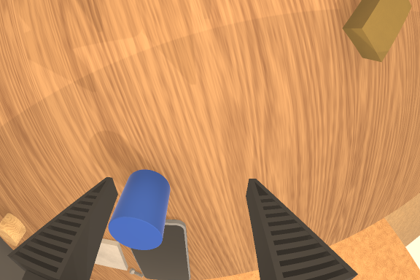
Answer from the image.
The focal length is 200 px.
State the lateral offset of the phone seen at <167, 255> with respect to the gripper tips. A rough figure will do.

Left: 3 cm.

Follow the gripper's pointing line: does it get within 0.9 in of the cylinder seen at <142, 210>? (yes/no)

No.

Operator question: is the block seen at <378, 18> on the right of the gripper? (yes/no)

Yes.

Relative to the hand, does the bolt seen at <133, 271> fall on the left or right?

Left.

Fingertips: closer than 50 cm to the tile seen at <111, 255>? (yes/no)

Yes.

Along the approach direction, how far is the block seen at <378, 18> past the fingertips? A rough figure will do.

5 cm.

